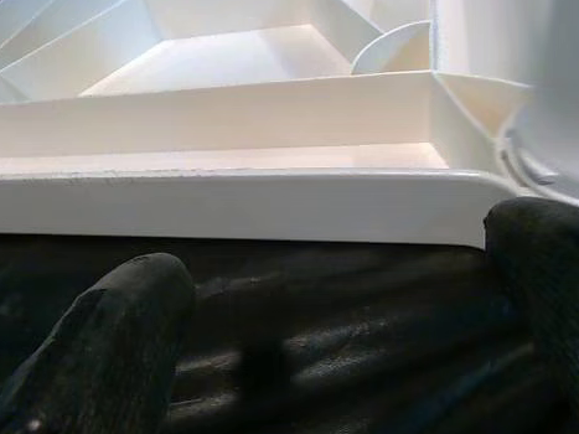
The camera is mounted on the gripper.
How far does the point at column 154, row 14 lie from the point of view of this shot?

26.6 cm

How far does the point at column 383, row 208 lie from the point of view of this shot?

12.9 cm

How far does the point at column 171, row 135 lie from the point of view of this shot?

19.2 cm

